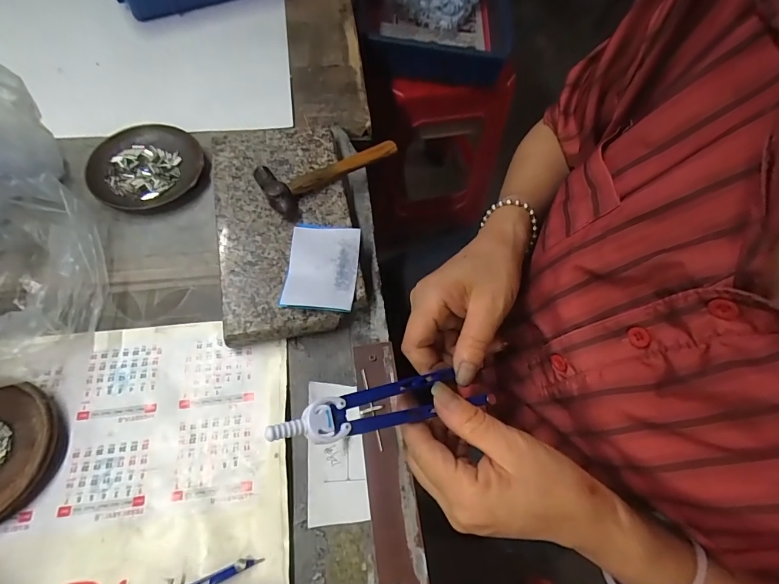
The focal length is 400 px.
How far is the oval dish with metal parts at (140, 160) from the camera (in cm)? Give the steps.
Opposite edges: (85, 167), (204, 167)
Real size across the line of sight ~ 13.1 cm
Apparent size = 204 - 85 = 119 px
Distance = focal length * real size / apparent size = 400 * 13.1 / 119 = 44.0 cm
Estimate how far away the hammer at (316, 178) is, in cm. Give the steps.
Opposite edges: (254, 179), (397, 151)
Real size across the line of sight ~ 15.4 cm
Apparent size = sqrt((397 - 254)**2 + (179 - 151)**2) = 146 px
Distance = focal length * real size / apparent size = 400 * 15.4 / 146 = 42.2 cm
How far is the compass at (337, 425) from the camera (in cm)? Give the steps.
Opposite edges: (265, 437), (493, 400)
Real size across the line of sight ~ 14.1 cm
Apparent size = sqrt((493 - 265)**2 + (437 - 400)**2) = 231 px
Distance = focal length * real size / apparent size = 400 * 14.1 / 231 = 24.4 cm
